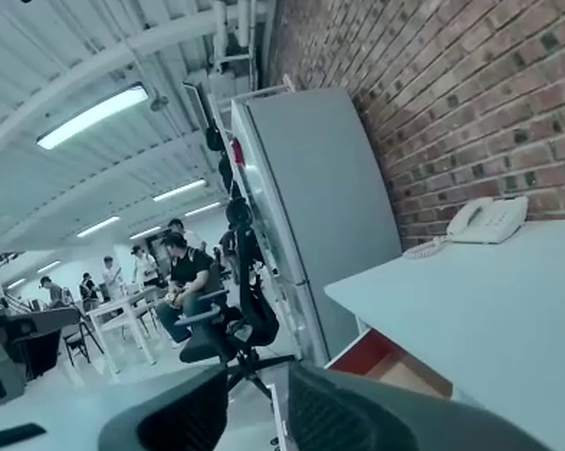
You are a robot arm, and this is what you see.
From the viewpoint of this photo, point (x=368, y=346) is 0.5 m away.
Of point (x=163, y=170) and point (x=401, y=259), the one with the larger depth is point (x=163, y=170).
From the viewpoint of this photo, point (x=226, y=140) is 1.4 m away.
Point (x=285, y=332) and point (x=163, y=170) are 3.1 m apart.
